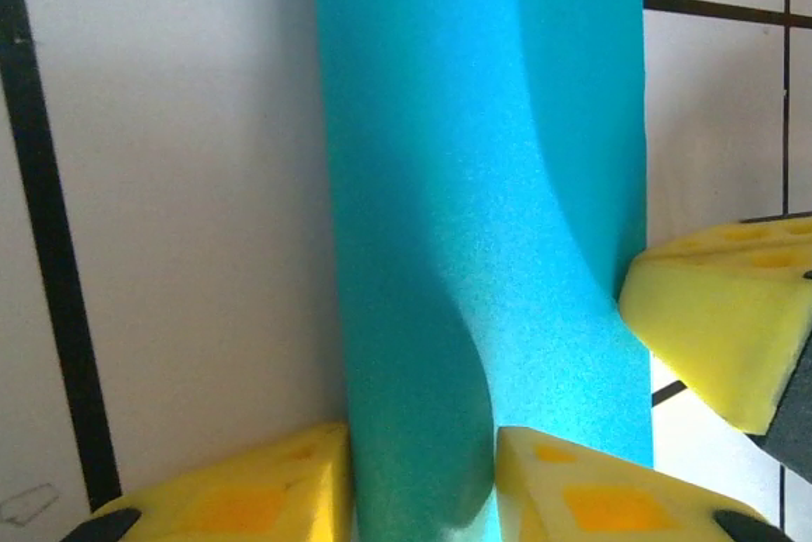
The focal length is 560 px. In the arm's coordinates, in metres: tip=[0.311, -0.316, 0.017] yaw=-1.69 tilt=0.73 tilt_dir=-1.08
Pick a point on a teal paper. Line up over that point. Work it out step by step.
Teal paper: at (456, 253)
Going straight down, the gripper lands at: (423, 452)
Gap right in the picture ≈ 0.002 m
Gap up in the picture ≈ 0.034 m
Picture right, in the arm's axes = (cos(yaw), sin(yaw)) = (cos(-1.69), sin(-1.69)) = (-0.119, -0.993)
Picture up, in the arm's axes = (-sin(yaw), cos(yaw)) = (0.993, -0.119)
Move = gap right × picture right + gap up × picture up = 0.002 × (-0.119, -0.993) + 0.034 × (0.993, -0.119) = (0.034, -0.006) m
Goal = tip + move = (0.311, -0.316) + (0.034, -0.006) = (0.345, -0.322) m
Length of the move = √(0.034² + (-0.006)²) = 0.035 m
Already lined up (within 0.02 m)? 0.035 ≥ 0.02, so no
